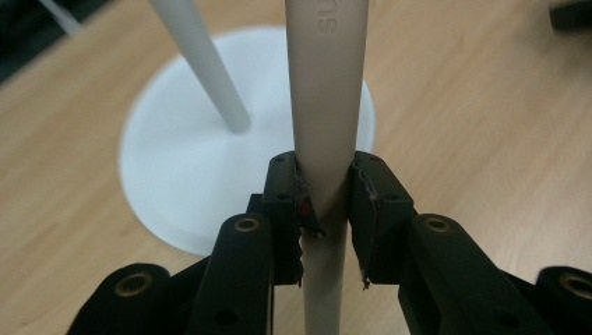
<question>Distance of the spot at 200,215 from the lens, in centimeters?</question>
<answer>22.1 cm</answer>
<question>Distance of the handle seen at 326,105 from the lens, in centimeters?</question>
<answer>8.1 cm</answer>
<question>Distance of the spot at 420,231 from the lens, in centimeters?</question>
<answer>6.9 cm</answer>
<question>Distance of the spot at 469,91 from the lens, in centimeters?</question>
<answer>23.6 cm</answer>
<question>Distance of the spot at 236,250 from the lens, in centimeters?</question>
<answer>6.3 cm</answer>
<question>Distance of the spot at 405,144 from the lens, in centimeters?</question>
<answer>22.8 cm</answer>
